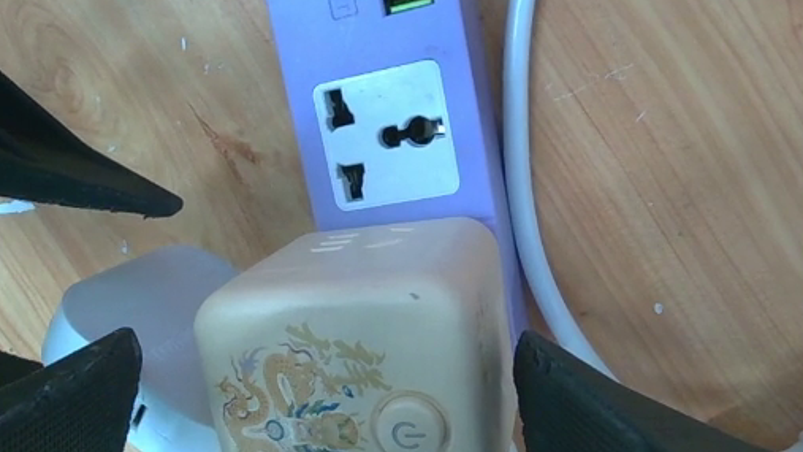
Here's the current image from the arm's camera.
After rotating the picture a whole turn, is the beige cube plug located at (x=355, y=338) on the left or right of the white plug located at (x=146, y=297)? right
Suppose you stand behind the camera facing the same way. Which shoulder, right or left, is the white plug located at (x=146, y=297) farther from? right
